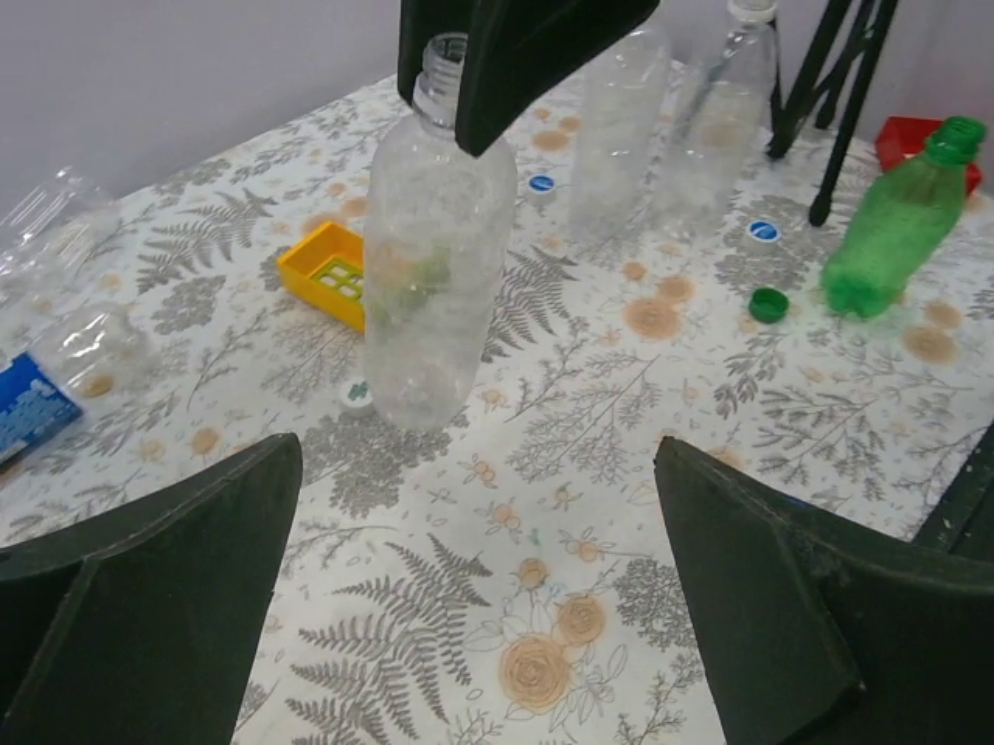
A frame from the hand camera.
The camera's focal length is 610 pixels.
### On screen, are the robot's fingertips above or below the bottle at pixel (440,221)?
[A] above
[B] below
B

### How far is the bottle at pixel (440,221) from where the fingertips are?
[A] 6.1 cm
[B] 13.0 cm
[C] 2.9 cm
B

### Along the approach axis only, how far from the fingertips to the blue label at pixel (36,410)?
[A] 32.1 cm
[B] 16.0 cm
B

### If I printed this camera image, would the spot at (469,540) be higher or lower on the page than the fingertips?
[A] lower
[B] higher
A

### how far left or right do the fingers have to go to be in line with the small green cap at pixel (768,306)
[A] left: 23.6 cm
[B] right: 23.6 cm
B

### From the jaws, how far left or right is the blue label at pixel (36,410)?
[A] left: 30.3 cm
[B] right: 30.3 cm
A

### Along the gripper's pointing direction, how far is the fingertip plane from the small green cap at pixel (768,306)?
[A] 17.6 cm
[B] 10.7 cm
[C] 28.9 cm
C

